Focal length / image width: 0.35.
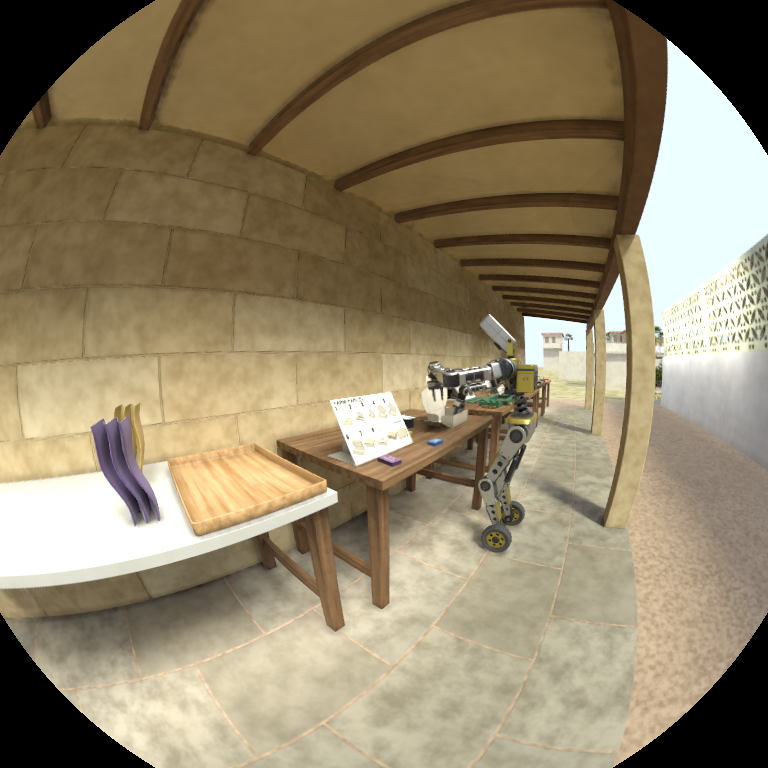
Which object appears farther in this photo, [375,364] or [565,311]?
[565,311]

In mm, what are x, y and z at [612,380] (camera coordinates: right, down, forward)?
(12210, -187, 10762)

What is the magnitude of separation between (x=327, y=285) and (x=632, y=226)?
2187mm

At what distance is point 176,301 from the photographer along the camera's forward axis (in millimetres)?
980

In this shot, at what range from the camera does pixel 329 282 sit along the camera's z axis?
1.71 metres

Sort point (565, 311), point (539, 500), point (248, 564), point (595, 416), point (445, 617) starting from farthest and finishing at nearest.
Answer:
1. point (565, 311)
2. point (595, 416)
3. point (539, 500)
4. point (248, 564)
5. point (445, 617)

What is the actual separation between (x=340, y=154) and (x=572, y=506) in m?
3.25

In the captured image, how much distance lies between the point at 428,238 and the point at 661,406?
28.922ft

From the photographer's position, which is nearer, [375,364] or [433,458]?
[433,458]

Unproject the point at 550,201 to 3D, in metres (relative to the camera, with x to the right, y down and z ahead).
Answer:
(1.184, -1.298, 1.345)

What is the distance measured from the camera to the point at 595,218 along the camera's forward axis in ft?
4.61

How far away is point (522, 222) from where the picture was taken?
6.295ft

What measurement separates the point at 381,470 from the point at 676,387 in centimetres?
862.5

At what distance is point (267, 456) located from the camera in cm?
111.5

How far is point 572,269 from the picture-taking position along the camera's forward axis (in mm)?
2675

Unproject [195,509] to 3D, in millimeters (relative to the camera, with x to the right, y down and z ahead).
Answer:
(-569, 379, 612)

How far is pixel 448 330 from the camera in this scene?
3.08 m

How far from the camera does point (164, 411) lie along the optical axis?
0.97 meters

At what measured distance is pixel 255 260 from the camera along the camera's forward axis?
1288mm

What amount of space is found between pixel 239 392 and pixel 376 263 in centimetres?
147.6

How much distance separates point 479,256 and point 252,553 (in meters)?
3.86

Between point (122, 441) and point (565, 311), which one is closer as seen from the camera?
point (122, 441)

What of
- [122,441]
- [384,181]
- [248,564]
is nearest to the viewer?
[122,441]
